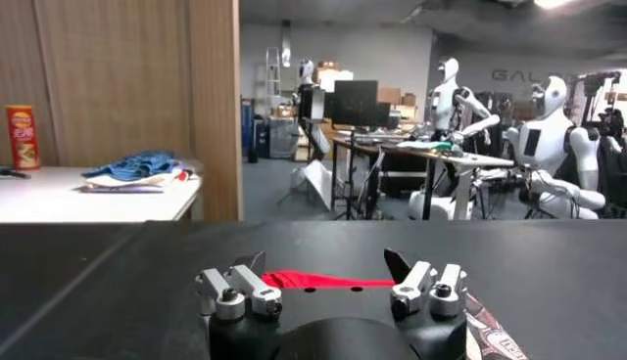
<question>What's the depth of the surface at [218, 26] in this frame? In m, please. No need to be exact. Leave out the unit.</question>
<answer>1.00</answer>
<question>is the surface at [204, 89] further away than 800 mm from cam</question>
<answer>Yes</answer>
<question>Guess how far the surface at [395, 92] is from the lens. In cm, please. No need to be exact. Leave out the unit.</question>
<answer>692</answer>
